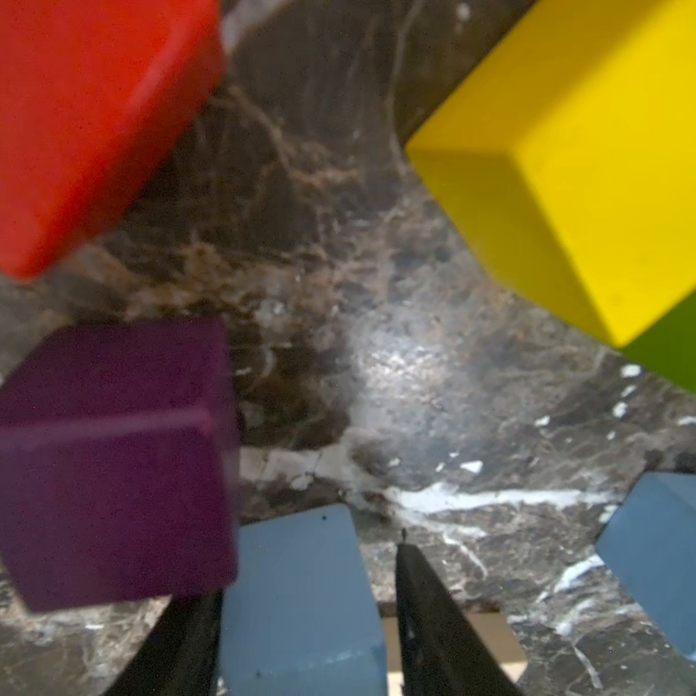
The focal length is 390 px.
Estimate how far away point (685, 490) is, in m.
0.102
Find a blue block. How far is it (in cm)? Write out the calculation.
Location: (293, 626)
Endpoints: (223, 600), (374, 600)
Span in pixels = 374 - 223 = 151 px
True span ≈ 3.1 cm
Depth = focal length * true span / span in pixels = 390 * 3.1 / 151 = 8.0 cm
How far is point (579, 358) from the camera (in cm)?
8.7
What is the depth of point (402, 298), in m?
0.074
